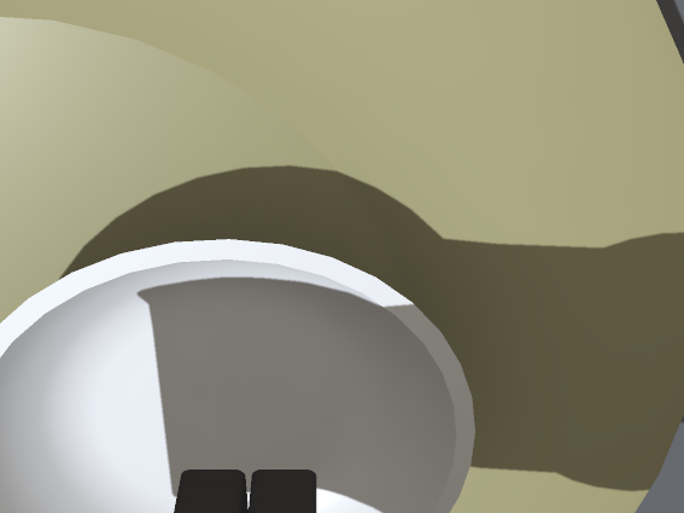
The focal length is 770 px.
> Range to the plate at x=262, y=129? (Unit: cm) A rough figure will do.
11 cm
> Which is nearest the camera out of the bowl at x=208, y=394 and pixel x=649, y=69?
pixel x=649, y=69
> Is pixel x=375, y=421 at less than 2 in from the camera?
no
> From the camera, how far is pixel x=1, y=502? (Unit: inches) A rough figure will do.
5 in
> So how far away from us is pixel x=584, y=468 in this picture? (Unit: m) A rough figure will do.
0.14 m
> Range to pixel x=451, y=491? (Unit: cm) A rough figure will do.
13 cm
